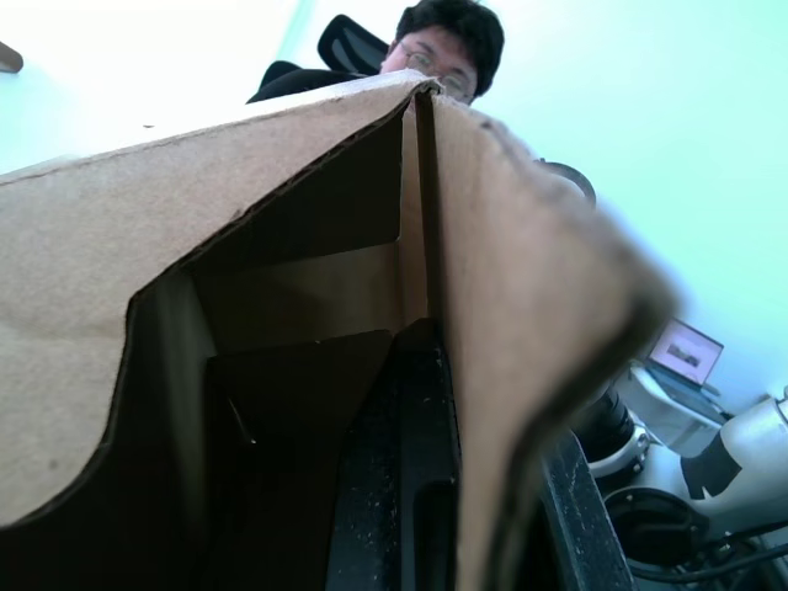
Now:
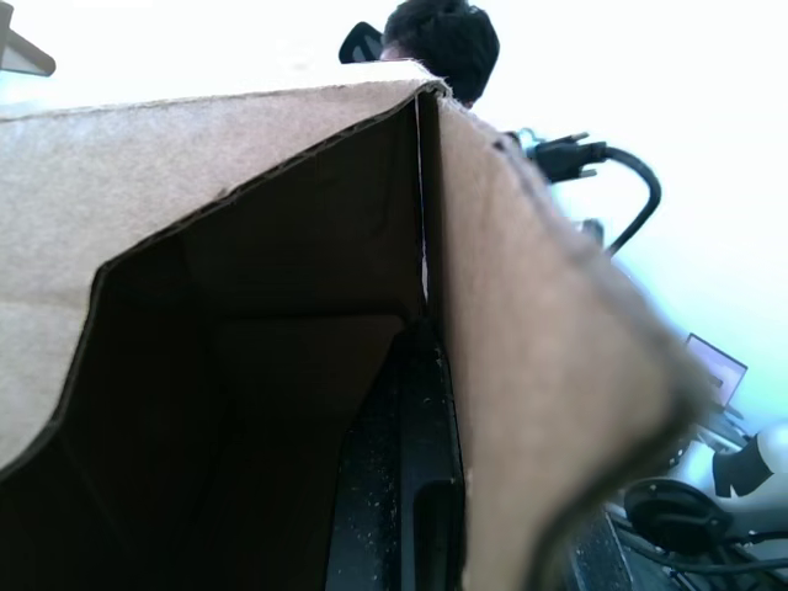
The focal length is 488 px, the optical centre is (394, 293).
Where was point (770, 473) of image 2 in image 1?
[738, 468]
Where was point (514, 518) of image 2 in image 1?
on the gripper
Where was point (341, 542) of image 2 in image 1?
on the gripper
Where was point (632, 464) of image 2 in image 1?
on the gripper
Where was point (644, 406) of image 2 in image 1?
on the gripper
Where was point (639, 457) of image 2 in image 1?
on the gripper
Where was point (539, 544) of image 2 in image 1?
on the gripper
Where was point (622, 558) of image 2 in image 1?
on the gripper
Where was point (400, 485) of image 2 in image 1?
on the gripper
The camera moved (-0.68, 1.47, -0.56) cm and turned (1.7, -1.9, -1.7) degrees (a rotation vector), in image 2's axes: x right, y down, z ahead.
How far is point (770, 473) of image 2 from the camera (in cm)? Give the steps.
Match in image 1: (738, 468)
Lens distortion: small
With the camera's turn undone = (738, 468) rotated by (-1.7, 1.9, 1.7) degrees = (761, 500)
Disparity in y = 500 − 473 = 27 px
Pixels from centre = 500 − 293 = 207 px
Depth = (focal length × move down − pixels from centre × move ahead) ÷ disparity = (488 × 1.47 − 207 × (-0.56)) ÷ 27 = (717.36 − (-115.92)) ÷ 27 = 833.28 ÷ 27 = 30.9 cm
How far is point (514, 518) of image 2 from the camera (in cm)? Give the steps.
Match in image 1: it moves with the camera, so can't triangulate
Depth by eye ≈ 5.2 cm
